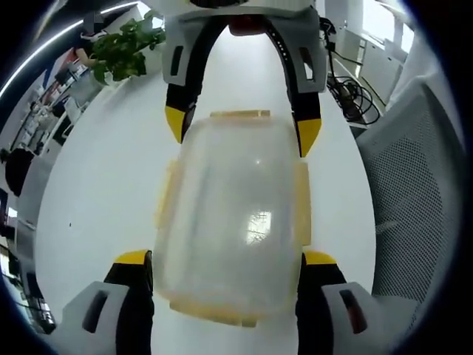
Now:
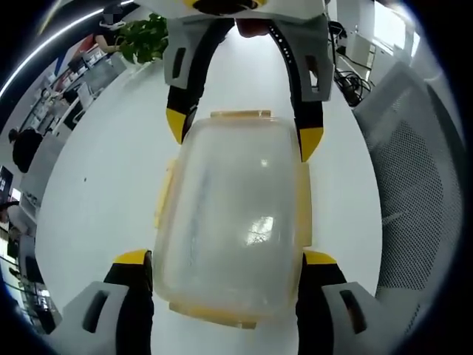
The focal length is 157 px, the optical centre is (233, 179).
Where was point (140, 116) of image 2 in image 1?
[114, 153]
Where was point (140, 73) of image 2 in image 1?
[120, 89]
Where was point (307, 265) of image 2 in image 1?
on the gripper
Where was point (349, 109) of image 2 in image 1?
[352, 140]
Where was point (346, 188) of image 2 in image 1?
[339, 257]
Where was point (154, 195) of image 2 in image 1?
hidden
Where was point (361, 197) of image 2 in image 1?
[354, 262]
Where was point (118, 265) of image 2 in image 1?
on the gripper
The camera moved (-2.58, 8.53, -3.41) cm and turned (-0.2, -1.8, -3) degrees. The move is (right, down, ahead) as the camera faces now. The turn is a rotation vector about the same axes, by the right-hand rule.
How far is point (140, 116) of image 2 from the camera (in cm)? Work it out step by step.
Same point in image 1: (114, 153)
Lens distortion: too large to triangulate
Depth by eye ~ 32.1 cm
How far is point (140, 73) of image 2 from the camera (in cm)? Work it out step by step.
Same point in image 1: (120, 89)
Lens distortion: too large to triangulate
Depth by eye ~ 55.4 cm
